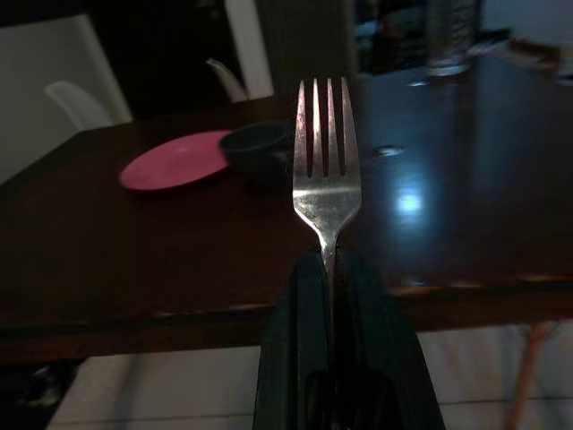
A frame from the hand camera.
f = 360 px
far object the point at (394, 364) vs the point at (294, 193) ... the point at (294, 193)
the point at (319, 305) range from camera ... 78 millimetres
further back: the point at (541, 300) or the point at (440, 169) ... the point at (440, 169)
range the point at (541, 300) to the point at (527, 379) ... 630 millimetres
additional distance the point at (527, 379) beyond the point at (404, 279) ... 467 millimetres
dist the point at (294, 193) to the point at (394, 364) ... 65 millimetres
